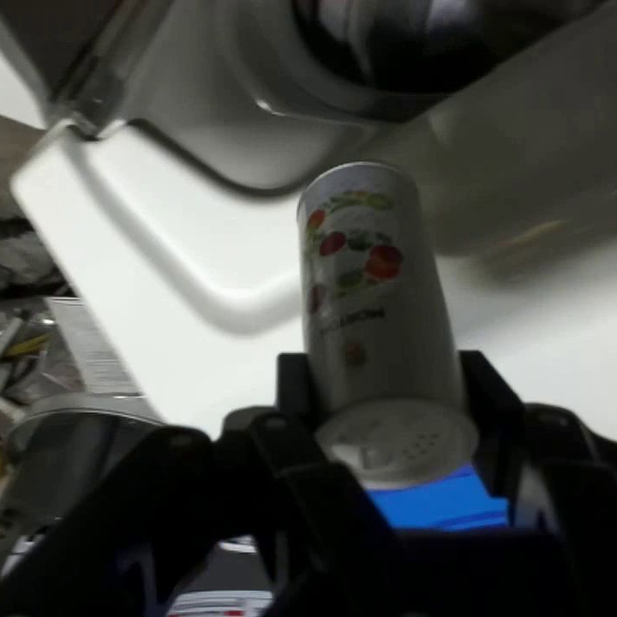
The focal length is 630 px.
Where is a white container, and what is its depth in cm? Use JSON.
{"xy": [371, 286], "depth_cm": 15.4}
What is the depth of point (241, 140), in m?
0.374
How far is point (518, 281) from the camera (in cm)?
27.0
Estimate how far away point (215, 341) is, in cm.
34.9
